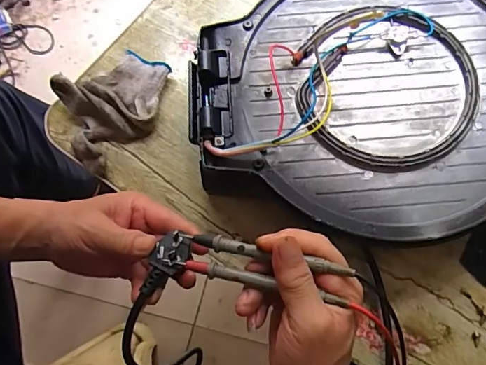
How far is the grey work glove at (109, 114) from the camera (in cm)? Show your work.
Opposite edges: (63, 105), (170, 69)
True span ≈ 12.8 cm
Apparent span = sqrt((170 - 63)^2 + (105 - 69)^2) = 113 px
Focal length ≈ 410 px
Distance = focal length * true span / apparent span = 410 * 12.8 / 113 = 46.4 cm
